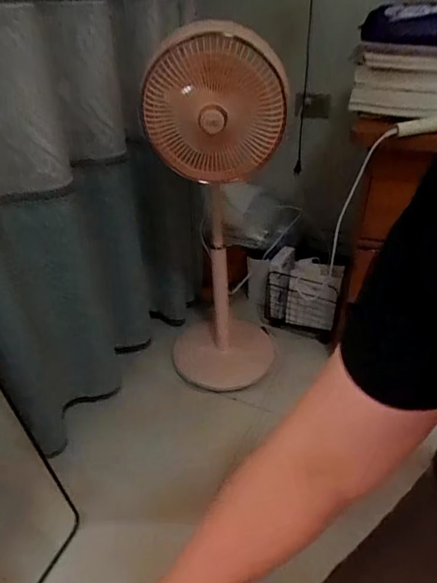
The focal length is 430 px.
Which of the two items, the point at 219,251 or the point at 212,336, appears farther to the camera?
the point at 212,336

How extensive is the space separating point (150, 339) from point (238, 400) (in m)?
0.357

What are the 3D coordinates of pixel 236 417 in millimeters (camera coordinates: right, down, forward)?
(51, 358, 1228)

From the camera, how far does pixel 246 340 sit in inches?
56.62

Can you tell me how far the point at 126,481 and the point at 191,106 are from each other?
919 mm

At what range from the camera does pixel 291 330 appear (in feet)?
4.760

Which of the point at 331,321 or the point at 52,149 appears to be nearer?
the point at 52,149

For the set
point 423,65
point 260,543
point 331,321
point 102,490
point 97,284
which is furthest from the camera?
point 331,321

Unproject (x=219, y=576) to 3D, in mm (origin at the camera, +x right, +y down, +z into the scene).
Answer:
(1, 231, 351)

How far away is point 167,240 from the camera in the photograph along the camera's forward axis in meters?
1.273

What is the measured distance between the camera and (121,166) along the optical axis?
1019 mm

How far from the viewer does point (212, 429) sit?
1213mm

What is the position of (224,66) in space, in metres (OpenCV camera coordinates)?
(0.009, -0.380, 0.731)

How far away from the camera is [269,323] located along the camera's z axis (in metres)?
1.483

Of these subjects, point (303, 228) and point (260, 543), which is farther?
point (303, 228)

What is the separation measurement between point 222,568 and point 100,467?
86.5cm

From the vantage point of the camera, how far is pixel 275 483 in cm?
36.1

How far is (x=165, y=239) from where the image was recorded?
1.265 meters

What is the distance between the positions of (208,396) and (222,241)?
44.9 centimetres

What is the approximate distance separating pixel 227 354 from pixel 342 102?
0.876m

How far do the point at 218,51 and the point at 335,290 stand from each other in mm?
763

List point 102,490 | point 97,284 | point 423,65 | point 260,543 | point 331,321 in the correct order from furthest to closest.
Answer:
point 331,321
point 97,284
point 102,490
point 423,65
point 260,543

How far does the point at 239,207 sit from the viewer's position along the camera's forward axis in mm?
1572
